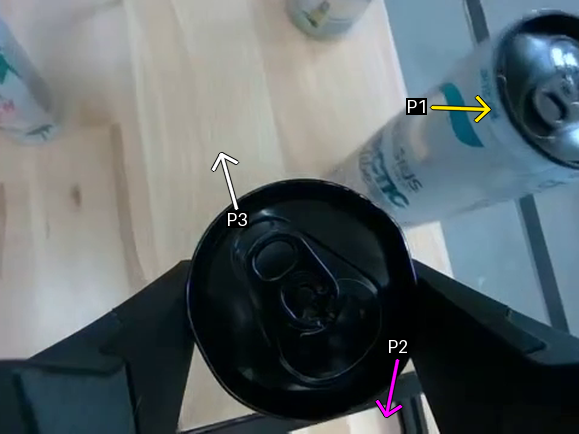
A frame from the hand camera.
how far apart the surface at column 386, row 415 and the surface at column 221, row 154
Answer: 0.312m
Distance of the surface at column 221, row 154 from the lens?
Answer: 0.256m
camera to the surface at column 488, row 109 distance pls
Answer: 0.124m
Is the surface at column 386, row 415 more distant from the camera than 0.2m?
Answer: Yes
